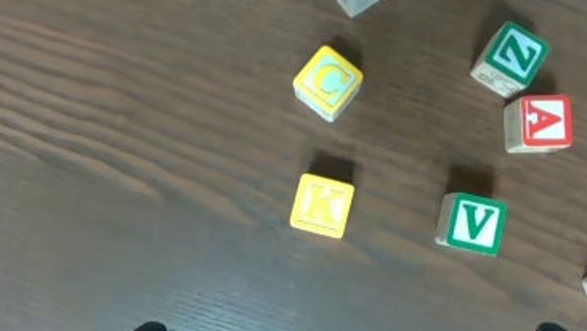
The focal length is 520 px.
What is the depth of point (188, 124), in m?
0.320
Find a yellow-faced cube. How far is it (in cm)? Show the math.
Location: (329, 81)
Endpoints: (309, 107), (346, 60)
Span in the image = √((346 − 309)² + (107 − 60)²) = 60 px
Real span ≈ 3.4 cm
Depth = focal length × real span ÷ span in the image = 520 × 3.4 ÷ 60 = 29.5 cm
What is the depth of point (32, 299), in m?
0.306
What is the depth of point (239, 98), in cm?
32.3
